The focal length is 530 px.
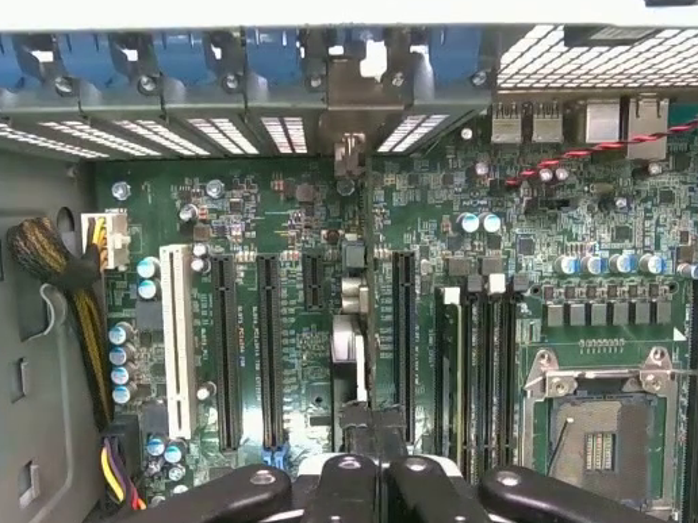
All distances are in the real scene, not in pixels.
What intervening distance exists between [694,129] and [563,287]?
94 millimetres

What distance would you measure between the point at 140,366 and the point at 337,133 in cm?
14.5

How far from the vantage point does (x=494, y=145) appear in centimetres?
24.1

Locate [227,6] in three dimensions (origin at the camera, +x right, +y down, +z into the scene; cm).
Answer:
(-2.0, -4.3, 9.0)

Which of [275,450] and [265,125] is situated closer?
[265,125]

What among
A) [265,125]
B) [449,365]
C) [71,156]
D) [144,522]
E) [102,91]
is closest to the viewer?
[144,522]

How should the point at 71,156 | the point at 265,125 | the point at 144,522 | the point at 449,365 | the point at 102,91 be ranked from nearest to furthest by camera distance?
the point at 144,522 < the point at 102,91 < the point at 265,125 < the point at 71,156 < the point at 449,365

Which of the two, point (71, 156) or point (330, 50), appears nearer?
point (330, 50)

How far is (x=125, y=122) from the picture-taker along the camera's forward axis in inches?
5.75

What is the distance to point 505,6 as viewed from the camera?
0.302 ft

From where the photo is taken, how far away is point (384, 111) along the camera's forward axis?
140 millimetres

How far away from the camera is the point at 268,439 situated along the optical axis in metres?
0.25

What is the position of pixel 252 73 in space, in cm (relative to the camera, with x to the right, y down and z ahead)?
(-2.3, -4.5, 12.8)

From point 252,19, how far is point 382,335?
0.17 meters

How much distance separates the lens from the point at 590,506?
0.309ft

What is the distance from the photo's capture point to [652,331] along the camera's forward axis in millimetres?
255

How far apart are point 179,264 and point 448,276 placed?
4.73 inches

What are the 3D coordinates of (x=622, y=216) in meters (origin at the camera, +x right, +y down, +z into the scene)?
(0.128, -0.021, 0.249)

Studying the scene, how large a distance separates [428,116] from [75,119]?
0.10m

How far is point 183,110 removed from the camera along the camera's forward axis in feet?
0.44

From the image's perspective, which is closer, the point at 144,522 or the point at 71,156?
the point at 144,522

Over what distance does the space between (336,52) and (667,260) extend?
20.3cm

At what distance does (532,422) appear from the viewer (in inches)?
10.00
